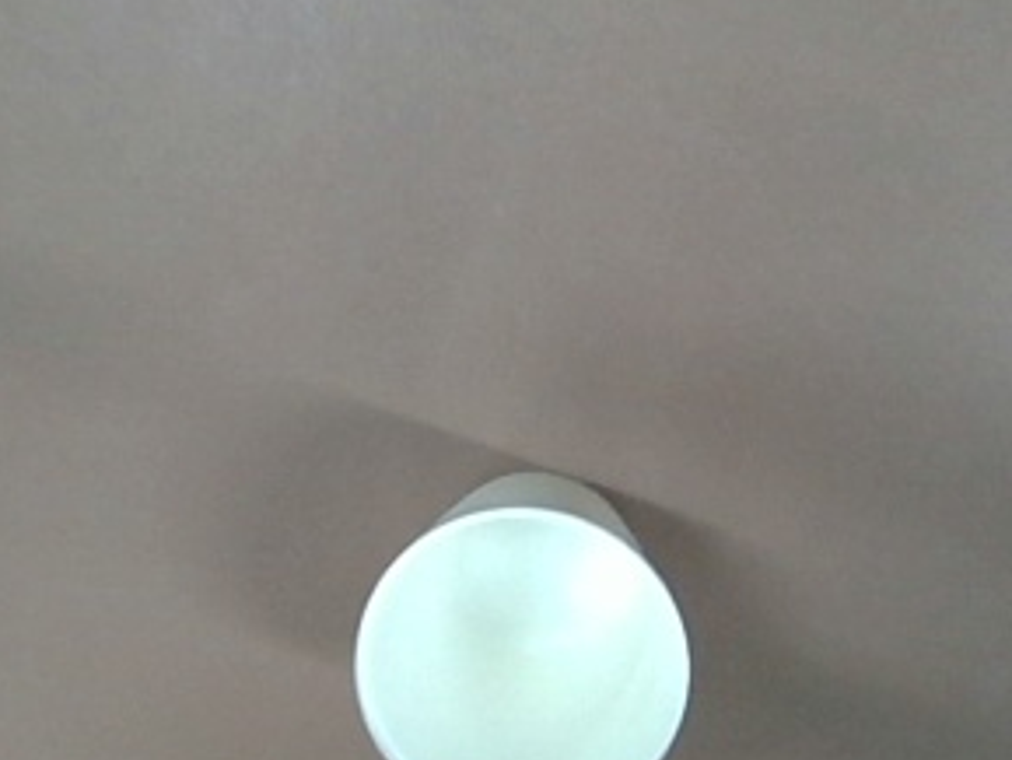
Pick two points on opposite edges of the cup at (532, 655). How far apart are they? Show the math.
True size ~ 7.6 cm
Opposite edges: (389, 758), (654, 569)
Apparent size = sqrt((654 - 389)**2 + (758 - 569)**2) = 325 px
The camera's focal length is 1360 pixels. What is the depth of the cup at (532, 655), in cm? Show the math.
Distance = focal length * true size / apparent size = 1360 * 7.6 / 325 = 31.8 cm
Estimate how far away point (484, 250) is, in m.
0.383
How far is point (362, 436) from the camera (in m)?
0.394
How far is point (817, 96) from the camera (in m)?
0.369
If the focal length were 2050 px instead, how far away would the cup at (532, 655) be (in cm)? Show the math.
Distance = focal length * true size / apparent size = 2050 * 7.6 / 325 = 47.9 cm
